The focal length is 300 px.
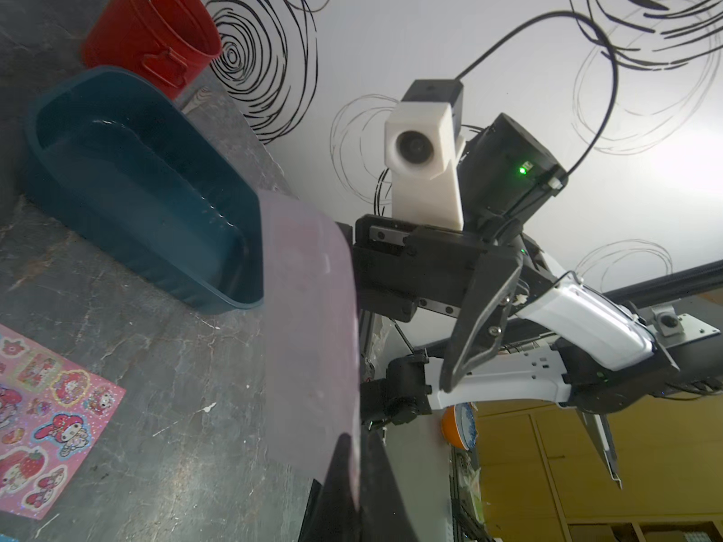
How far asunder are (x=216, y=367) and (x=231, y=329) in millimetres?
48

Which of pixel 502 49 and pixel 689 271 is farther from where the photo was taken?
pixel 689 271

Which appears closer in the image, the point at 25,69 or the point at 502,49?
the point at 25,69

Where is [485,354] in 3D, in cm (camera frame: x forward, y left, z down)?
(18.5, -7.5, 4.8)

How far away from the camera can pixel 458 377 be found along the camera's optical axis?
15.2cm

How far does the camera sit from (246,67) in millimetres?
568

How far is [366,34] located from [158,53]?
338mm

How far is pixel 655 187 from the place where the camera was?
57.0 cm

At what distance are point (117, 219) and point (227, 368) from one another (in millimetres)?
191

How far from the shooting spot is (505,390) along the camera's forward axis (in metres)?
0.436

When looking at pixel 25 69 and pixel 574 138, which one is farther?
pixel 574 138

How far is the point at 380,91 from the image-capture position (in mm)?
556

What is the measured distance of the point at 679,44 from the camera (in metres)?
0.463

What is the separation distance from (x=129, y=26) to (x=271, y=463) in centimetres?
47.1

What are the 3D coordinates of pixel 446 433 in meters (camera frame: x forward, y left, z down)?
(0.861, -0.241, 0.434)

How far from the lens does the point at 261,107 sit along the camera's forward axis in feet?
1.971

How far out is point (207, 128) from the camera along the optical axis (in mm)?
463

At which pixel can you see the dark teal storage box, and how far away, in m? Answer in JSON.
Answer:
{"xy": [138, 188], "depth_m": 0.332}
